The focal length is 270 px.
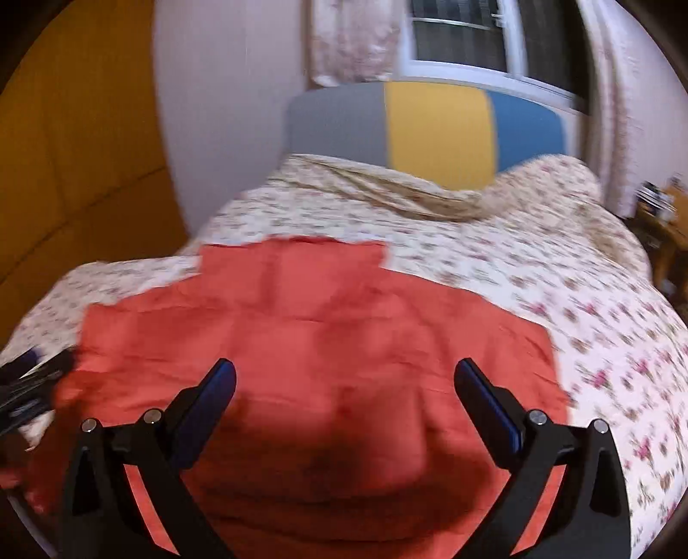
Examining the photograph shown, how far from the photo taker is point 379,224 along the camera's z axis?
58.7 cm

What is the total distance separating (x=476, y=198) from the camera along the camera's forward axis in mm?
719

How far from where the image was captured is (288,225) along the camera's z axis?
0.631 meters

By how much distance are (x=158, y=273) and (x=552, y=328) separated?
1.934 feet

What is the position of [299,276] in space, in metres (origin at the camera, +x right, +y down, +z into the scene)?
(-0.040, -0.012, 0.249)

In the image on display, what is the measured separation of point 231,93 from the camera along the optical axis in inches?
39.57

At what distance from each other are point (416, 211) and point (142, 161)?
4.955 ft

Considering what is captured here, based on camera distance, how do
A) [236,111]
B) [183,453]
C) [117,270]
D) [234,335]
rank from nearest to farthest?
1. [183,453]
2. [234,335]
3. [117,270]
4. [236,111]

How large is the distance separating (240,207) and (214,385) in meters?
0.681

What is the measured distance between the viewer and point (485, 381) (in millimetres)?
85

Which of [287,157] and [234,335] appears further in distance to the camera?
[287,157]

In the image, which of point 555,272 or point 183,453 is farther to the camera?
point 555,272

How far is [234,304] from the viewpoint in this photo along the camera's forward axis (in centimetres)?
24.8

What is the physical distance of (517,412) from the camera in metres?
0.064

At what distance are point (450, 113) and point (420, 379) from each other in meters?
0.914

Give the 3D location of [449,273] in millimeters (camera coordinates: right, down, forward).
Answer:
(139, -20, 322)

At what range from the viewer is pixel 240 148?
1.202m
